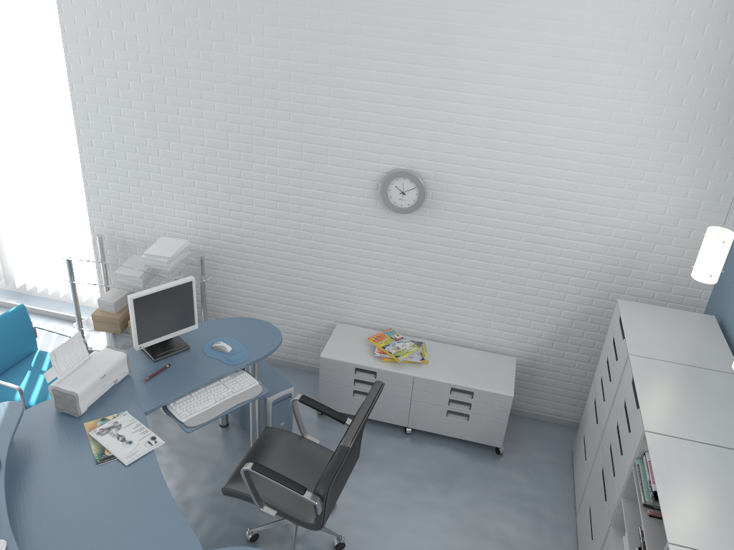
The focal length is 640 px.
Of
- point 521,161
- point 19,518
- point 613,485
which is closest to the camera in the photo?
point 19,518

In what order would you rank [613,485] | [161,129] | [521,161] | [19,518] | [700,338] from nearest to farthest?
[19,518], [613,485], [700,338], [521,161], [161,129]

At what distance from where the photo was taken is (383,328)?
4.42m

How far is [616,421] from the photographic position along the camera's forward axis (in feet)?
10.3

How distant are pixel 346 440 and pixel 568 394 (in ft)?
6.96

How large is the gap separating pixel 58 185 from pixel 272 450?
2706mm

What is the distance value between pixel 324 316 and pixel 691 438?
8.26 ft

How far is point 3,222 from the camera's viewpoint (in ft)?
16.0

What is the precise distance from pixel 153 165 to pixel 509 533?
320 cm

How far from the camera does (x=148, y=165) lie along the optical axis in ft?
14.1

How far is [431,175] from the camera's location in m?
3.84

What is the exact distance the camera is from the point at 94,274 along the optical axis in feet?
14.4

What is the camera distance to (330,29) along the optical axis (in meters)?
3.60

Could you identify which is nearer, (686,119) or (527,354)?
(686,119)

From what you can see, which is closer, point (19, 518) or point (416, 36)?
point (19, 518)

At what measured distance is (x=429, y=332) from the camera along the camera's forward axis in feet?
14.2

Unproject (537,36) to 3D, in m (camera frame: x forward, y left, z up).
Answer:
(3.35, -0.90, 1.26)

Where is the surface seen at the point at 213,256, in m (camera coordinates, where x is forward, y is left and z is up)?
(4.49, 1.08, 0.13)

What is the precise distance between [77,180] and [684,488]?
418cm

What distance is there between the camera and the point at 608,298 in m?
3.92

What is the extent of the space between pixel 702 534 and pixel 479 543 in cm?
150

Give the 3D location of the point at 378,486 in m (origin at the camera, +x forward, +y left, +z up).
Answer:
(3.77, -0.07, -1.26)

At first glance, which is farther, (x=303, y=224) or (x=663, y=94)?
(x=303, y=224)
